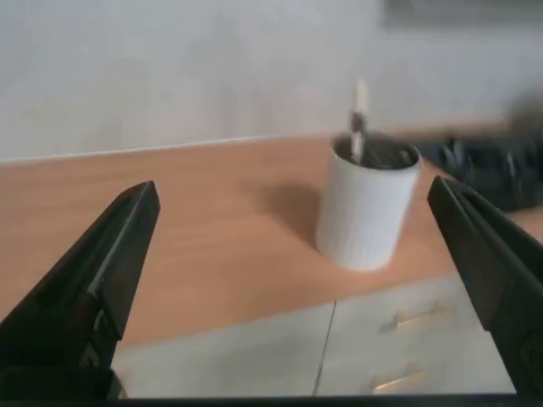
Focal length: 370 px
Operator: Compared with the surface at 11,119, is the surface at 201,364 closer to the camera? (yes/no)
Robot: yes
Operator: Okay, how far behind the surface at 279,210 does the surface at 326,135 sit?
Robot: 353 millimetres
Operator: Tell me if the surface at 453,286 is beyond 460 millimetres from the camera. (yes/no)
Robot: yes
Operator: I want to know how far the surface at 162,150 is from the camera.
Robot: 940 millimetres
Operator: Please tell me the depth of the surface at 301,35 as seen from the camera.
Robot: 929 millimetres
